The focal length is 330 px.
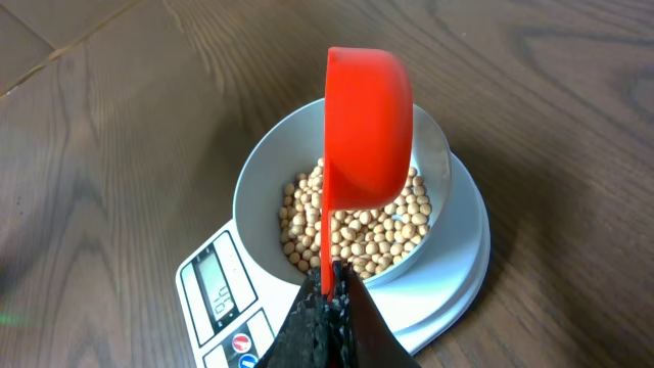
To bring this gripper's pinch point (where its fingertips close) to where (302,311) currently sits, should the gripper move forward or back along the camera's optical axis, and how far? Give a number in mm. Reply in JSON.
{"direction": "back", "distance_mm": 19}

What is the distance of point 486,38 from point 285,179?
23.3 centimetres

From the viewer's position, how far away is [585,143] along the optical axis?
221 mm

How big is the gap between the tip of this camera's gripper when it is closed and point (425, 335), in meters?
0.110

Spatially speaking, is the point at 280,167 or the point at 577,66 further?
the point at 577,66

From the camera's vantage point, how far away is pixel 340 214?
19.5 cm

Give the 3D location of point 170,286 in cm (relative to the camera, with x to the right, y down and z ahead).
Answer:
(-13.2, 9.0, 28.4)

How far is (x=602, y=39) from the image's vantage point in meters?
0.257

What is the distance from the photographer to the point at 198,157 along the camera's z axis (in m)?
0.362

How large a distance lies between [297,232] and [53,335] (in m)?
0.278

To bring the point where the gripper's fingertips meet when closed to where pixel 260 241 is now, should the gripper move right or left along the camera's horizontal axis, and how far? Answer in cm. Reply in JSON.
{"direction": "left", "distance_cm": 3.6}

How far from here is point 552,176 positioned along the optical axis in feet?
0.714

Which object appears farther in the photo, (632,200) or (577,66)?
(577,66)

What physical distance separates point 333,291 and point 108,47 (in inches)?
30.12

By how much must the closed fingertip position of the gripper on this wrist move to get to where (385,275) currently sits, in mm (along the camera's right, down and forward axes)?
(27, 6, 50)

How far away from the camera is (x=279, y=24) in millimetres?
452

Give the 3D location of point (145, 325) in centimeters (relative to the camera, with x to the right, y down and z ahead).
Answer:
(-14.8, 11.9, 27.2)

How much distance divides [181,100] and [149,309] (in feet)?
0.893

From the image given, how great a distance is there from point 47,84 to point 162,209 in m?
0.558

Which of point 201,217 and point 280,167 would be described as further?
point 201,217

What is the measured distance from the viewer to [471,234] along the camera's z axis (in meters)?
0.180

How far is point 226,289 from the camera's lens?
240 millimetres

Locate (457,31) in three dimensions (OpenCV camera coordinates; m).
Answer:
(0.130, -0.147, 0.320)

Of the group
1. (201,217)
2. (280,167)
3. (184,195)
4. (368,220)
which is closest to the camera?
(368,220)

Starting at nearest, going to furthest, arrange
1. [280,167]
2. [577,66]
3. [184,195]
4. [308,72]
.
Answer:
[280,167] < [577,66] < [184,195] < [308,72]

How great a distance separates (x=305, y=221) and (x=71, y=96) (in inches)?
23.99

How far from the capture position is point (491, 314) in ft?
0.622
